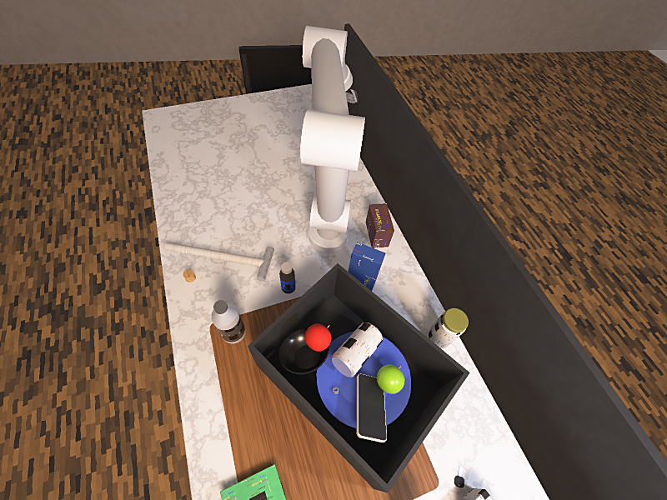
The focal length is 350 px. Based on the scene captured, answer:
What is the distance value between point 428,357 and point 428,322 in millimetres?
178

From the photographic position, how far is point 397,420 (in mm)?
879

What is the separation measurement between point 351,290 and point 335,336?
0.147m

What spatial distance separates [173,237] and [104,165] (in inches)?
70.92

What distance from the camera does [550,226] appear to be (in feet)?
7.931

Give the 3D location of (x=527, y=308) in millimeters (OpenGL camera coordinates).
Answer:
(480, -146, -874)

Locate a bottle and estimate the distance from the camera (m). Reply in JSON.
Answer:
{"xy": [228, 322], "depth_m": 0.845}

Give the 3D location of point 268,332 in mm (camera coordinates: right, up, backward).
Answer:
(-149, -191, -812)

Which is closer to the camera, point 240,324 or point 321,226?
point 240,324

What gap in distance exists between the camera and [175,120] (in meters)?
1.418

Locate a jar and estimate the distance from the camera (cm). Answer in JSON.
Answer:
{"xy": [448, 327], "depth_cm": 87.4}

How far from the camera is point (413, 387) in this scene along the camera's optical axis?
0.922m

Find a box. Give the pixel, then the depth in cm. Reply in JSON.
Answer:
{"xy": [379, 225], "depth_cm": 108.4}

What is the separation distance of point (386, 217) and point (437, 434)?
0.609m

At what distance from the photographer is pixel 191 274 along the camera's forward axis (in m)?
1.029

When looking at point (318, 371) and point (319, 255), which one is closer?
point (318, 371)

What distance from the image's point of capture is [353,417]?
78.8cm

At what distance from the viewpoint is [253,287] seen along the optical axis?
3.452 ft

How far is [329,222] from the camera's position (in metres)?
1.026

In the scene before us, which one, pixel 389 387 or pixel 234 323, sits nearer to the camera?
pixel 389 387
